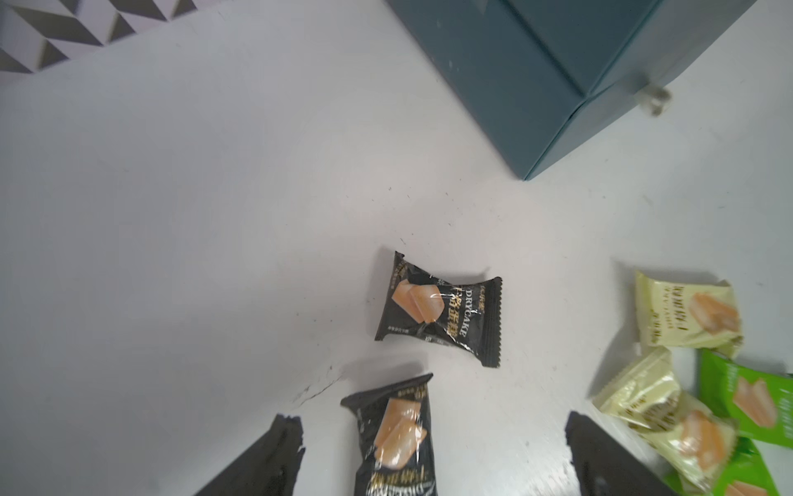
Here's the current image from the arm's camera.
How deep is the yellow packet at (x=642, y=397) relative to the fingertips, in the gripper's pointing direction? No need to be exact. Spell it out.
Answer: seven centimetres
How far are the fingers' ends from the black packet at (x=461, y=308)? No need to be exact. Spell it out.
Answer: ten centimetres
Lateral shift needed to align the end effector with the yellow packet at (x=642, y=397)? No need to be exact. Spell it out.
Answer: right by fifteen centimetres
